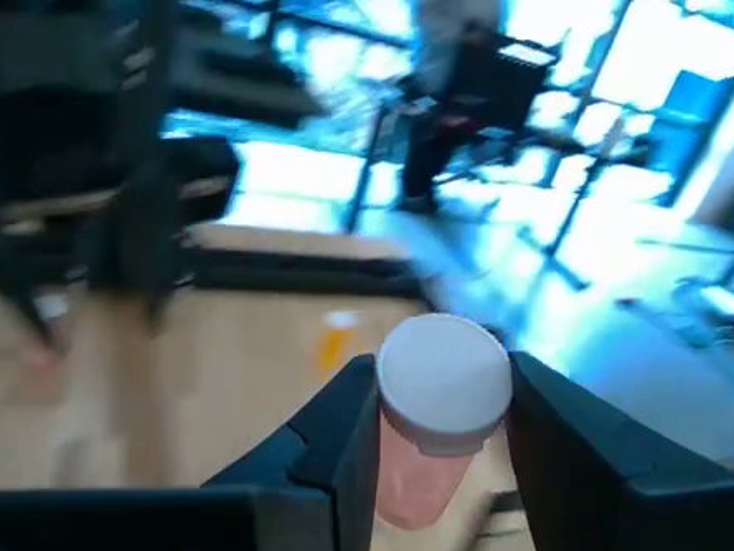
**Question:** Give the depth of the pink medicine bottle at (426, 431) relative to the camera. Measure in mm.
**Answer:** 92

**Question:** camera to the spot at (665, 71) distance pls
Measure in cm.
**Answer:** 359.6

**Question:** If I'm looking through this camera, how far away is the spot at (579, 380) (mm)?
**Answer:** 2258

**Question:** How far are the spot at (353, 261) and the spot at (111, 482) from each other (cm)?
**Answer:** 43.4

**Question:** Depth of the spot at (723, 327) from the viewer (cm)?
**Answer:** 303.9

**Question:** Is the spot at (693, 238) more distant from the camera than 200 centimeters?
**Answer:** yes

